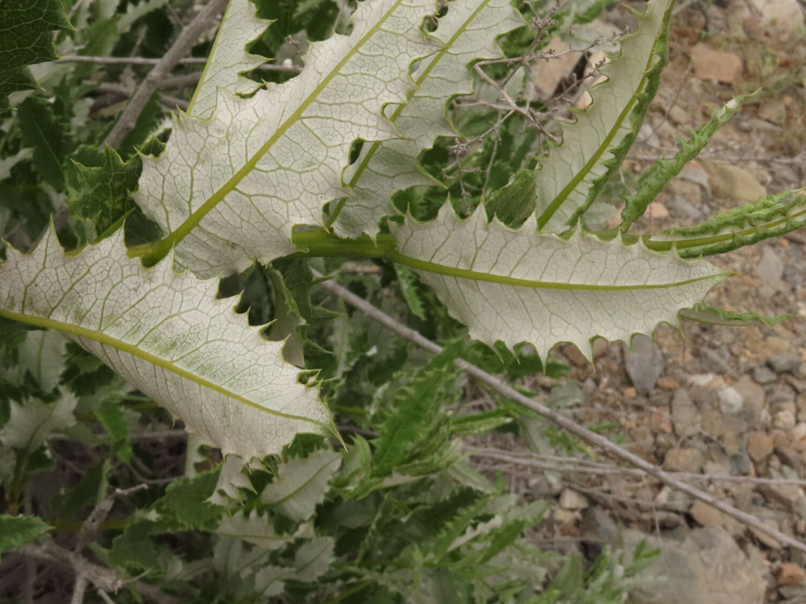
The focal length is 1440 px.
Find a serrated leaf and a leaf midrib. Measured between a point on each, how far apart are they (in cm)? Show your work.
Serrated leaf: at (162, 339), depth ≈ 29.9 cm
Leaf midrib: at (143, 355), depth ≈ 30.1 cm
Difference across the image ≈ 0.5 cm
Depth difference = 30.1 − 29.9 = 0.2 cm
Total distance = √(difference across the image² + depth difference²) = √(0.5² + 0.2²) = 0.5 cm
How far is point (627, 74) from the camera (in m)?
0.338
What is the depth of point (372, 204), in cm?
33.7
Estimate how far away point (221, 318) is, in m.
0.297
